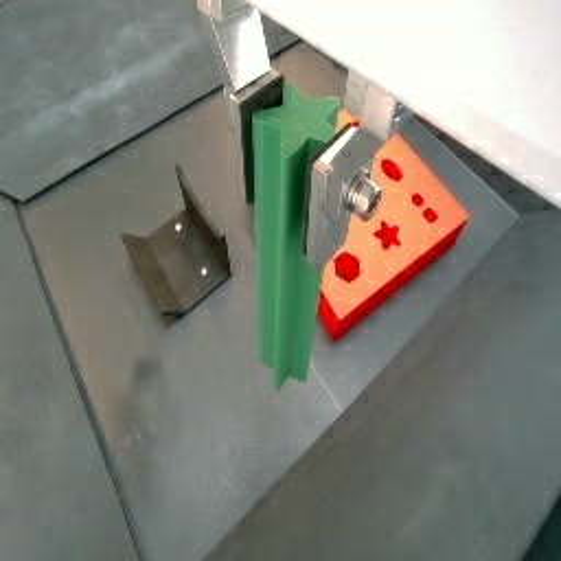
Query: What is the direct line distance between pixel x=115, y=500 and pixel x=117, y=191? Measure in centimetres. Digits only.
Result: 35.8
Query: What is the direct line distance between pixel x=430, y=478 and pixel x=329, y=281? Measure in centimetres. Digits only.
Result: 20.1
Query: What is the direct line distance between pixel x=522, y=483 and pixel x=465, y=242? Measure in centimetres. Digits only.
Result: 32.8
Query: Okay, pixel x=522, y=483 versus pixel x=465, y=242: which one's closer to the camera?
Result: pixel x=522, y=483
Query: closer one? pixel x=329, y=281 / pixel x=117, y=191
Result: pixel x=329, y=281
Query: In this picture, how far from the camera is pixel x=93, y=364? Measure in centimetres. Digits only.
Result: 44.4
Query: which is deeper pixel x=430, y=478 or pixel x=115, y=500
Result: pixel x=115, y=500
